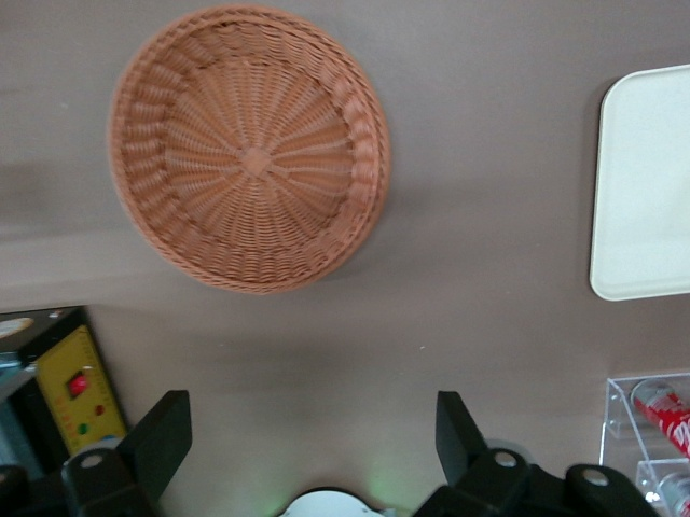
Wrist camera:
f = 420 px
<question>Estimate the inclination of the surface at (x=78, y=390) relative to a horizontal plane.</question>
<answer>89 deg</answer>
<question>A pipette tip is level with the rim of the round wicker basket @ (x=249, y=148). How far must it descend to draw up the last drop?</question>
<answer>5.0cm</answer>
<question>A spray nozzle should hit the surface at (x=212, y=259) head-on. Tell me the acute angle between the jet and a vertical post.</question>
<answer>58 deg</answer>
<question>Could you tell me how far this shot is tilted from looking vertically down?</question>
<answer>19 deg</answer>
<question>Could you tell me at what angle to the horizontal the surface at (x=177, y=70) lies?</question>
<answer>56 deg</answer>
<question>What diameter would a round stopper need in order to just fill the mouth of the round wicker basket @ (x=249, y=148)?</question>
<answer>27.6cm</answer>
